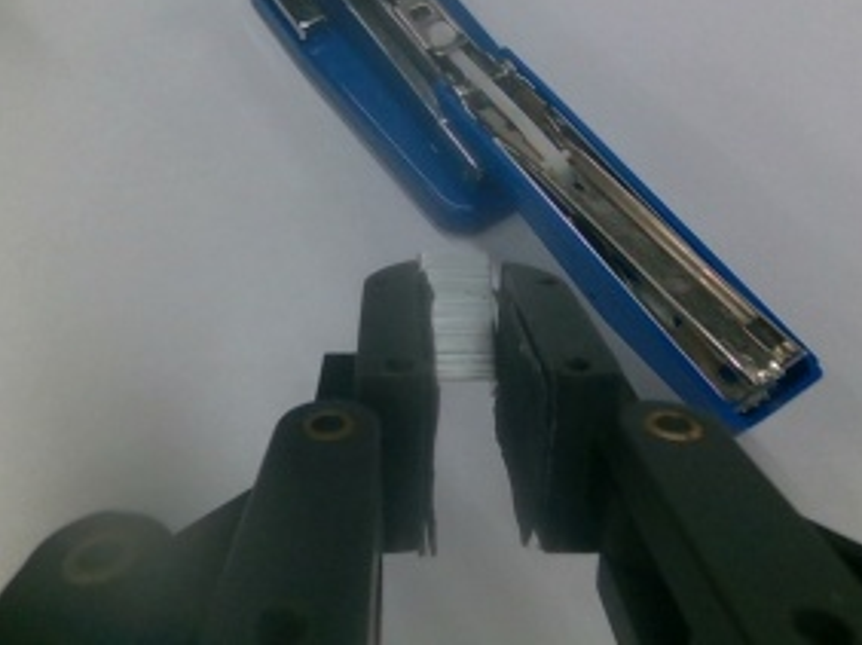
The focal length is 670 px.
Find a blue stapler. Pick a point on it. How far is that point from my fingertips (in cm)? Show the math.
Where the fingertips would meet: pixel (451, 316), depth ≈ 11.2 cm
Blue stapler: pixel (487, 148), depth ≈ 17.1 cm
Forward = object depth - fingertip depth = 17.1 - 11.2 = 5.9 cm
Right of the fingertips ≈ 1.4 cm
Down from the fingertips ≈ -4.0 cm
Straight-line distance = √(forward² + right² + down²) = √(5.9² + 1.4² + (-4.0)²) = 7.3 cm
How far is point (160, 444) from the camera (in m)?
0.168
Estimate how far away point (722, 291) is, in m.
0.141
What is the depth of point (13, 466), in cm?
16.7
